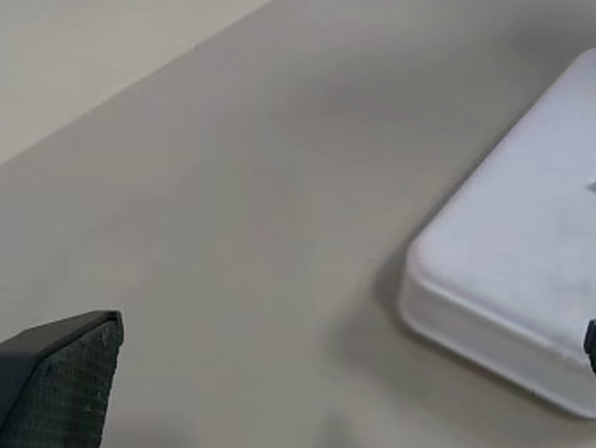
### Give me the depth of the surface at (319, 308).
0.229 m.

### Is the surface at (305, 16) nearer the camera than the surface at (412, 254), or is it the reverse?
The surface at (412, 254).

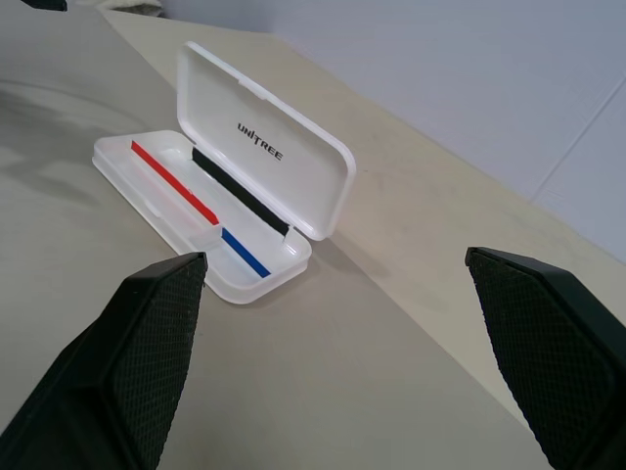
### Give me the depth of the surface at (122, 116).
0.408 m.

### Is the surface at (456, 142) nearer the camera than the surface at (536, 406), or is it the reverse?
The surface at (536, 406).

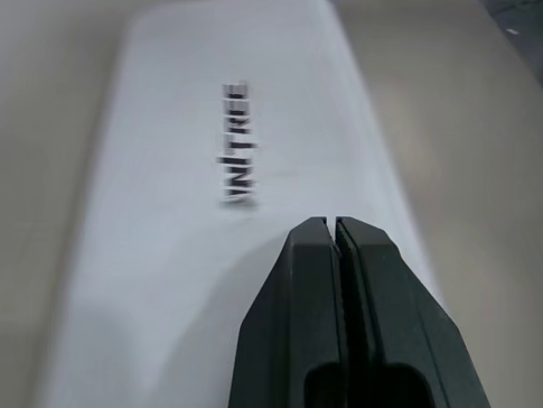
### Give me the depth of the surface at (356, 149).
0.124 m.

### Is the surface at (375, 253) nearer the camera than the surface at (343, 129), or is it the reverse?
The surface at (375, 253).

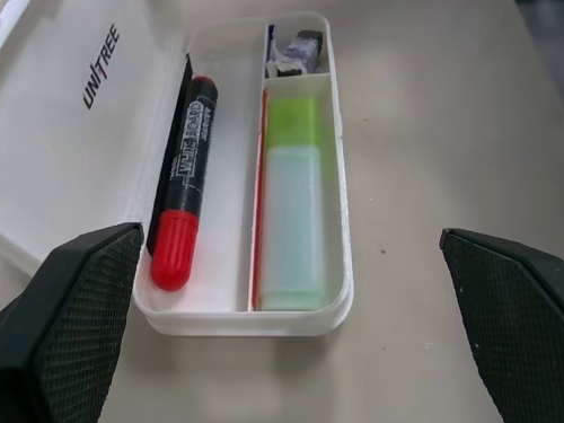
### Give me the depth of the surface at (363, 246).
0.188 m.

